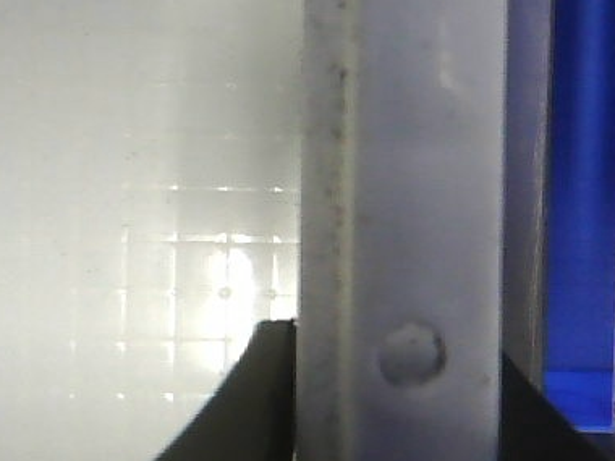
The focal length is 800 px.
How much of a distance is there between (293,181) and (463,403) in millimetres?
219

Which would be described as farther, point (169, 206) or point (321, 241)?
point (169, 206)

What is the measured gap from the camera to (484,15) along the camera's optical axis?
7.4 cm

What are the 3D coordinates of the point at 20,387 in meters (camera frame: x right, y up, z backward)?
(-0.102, -0.056, -0.300)

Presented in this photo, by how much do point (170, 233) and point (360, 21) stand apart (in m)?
0.227

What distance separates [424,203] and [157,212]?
0.227 meters

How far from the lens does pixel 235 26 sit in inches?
11.33

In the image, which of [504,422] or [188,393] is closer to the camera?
[504,422]

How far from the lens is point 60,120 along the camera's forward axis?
0.963 feet

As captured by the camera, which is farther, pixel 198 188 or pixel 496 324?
pixel 198 188

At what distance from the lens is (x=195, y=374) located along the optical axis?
0.978ft

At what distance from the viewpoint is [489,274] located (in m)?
0.075

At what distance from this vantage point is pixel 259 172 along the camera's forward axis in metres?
0.292

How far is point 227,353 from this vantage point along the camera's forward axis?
298 mm

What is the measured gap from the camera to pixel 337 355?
0.079 m

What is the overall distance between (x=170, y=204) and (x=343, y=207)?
22.3cm

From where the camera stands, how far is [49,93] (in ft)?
0.961

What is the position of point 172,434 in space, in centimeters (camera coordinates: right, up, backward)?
(-4.8, -7.3, -30.1)

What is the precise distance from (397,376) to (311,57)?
32mm

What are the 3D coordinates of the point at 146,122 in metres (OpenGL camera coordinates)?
(-0.058, 0.039, -0.292)

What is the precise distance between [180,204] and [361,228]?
0.731 ft
